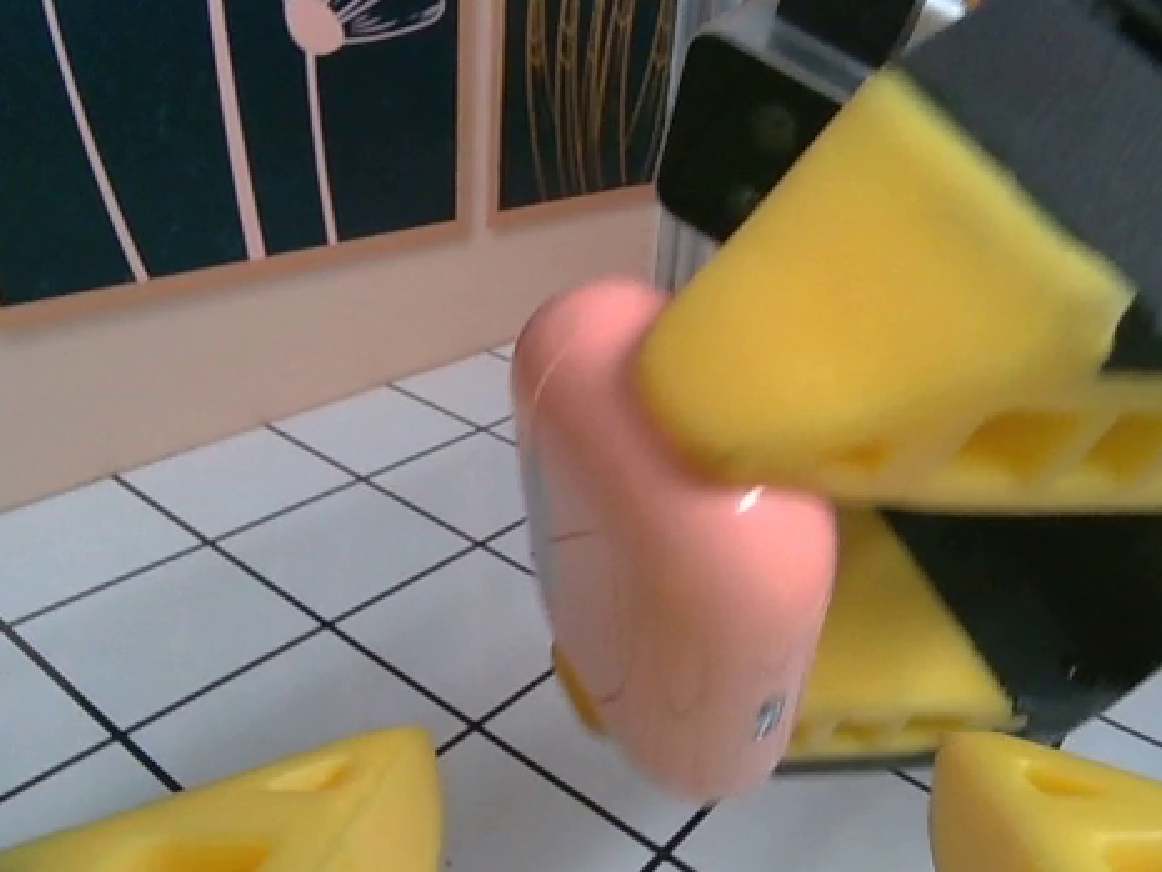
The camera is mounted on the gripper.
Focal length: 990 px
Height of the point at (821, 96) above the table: 28.7 cm
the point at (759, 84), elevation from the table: 28.7 cm
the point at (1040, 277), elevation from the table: 28.6 cm
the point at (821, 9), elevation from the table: 30.0 cm
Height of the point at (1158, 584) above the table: 23.2 cm
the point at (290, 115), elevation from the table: 19.4 cm
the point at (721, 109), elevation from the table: 28.2 cm
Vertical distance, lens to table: 30.7 cm
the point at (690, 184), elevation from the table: 26.6 cm
